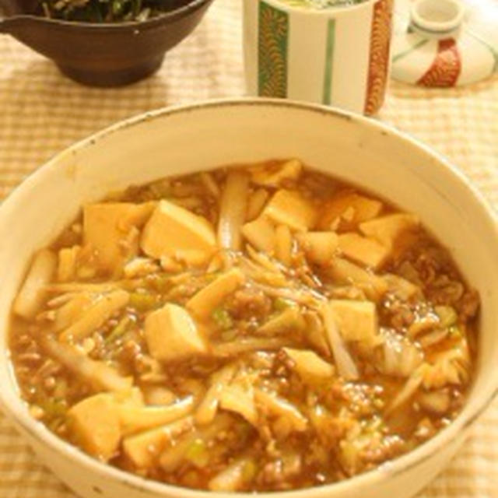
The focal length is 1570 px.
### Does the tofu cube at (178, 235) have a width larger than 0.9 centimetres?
Yes

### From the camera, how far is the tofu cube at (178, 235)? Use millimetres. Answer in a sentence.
Measured from the camera, the tofu cube at (178, 235) is 623 millimetres away.

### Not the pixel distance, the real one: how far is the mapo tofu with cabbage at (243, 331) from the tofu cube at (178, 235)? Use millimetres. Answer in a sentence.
The segment joining the mapo tofu with cabbage at (243, 331) and the tofu cube at (178, 235) has a length of 57 millimetres.

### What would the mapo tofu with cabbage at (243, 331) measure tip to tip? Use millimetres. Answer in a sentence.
Judging from the image, the mapo tofu with cabbage at (243, 331) is about 172 millimetres long.

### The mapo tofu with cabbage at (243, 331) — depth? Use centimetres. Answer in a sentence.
Along the camera's viewing axis, the mapo tofu with cabbage at (243, 331) is 58.8 centimetres out.

